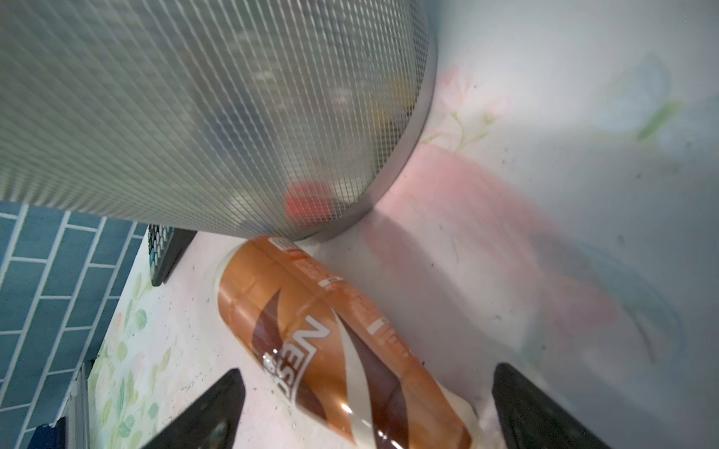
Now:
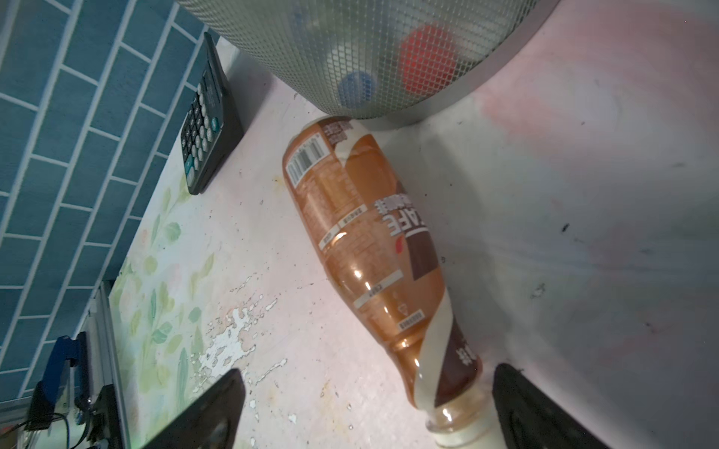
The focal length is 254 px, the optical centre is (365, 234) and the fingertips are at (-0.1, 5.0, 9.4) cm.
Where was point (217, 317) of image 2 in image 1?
[170, 416]
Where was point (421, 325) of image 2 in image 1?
out of view
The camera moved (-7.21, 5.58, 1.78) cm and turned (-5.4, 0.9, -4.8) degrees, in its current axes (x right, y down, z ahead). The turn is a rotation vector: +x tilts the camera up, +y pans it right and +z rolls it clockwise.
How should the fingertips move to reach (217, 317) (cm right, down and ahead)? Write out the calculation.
In image 1: (170, 416)
Lens distortion: small
Without the rotation = (170, 416) rotated by (5.4, -0.9, 4.8) degrees = (162, 368)
Disparity in x = 162 - 217 = -55 px
Pixels from centre = 162 - 365 = -203 px
Depth = (focal length * move right - pixels from centre * move ahead) / disparity = (254 * (-7.21) - (-203) * 1.78) / (-55) = (-1831.34 - (-361.34)) / (-55) = -1470 / (-55) = 26.7 cm
Right of the camera ~ -15.7 cm
Down from the camera ~ 8.2 cm
From the fingertips = (right, down, depth) - fingertips = (-15.7, 8.2, 26.7) - (-0.1, 5.0, 9.4) = (-15.6, 3.2, 17.3) cm
Would the fingertips close on that exact spot? no
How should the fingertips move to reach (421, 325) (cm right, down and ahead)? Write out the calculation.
In image 1: out of view, so can't triangulate
Depth by eye ~ 10.2 cm
Right of the camera ~ 2.3 cm
Down from the camera ~ 3.4 cm
From the fingertips = (right, down, depth) - fingertips = (2.3, 3.4, 10.2) - (-0.1, 5.0, 9.4) = (2.4, -1.6, 0.8) cm
Would the fingertips close on that exact spot? maybe
